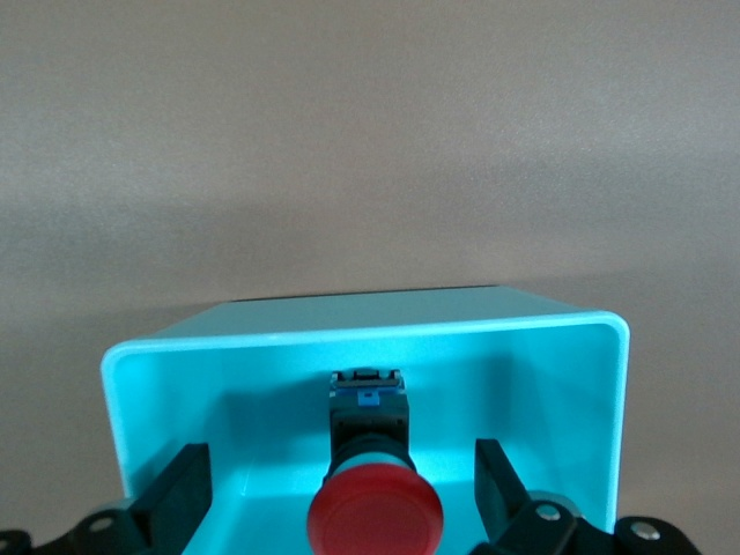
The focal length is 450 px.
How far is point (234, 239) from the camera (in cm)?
18.2
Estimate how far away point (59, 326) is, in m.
0.184
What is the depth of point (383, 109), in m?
0.177
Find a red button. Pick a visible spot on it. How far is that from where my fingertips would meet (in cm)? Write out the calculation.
Where the fingertips would meet: pixel (345, 451), depth ≈ 16.4 cm
Red button: pixel (376, 509), depth ≈ 12.0 cm
Ahead = object depth − fingertip depth = 12.0 − 16.4 = -4.4 cm
Right of the fingertips ≈ 1.1 cm
Down from the fingertips ≈ -0.1 cm
Straight-line distance = √(ahead² + right² + down²) = √((-4.4)² + 1.1² + (-0.1)²) = 4.5 cm
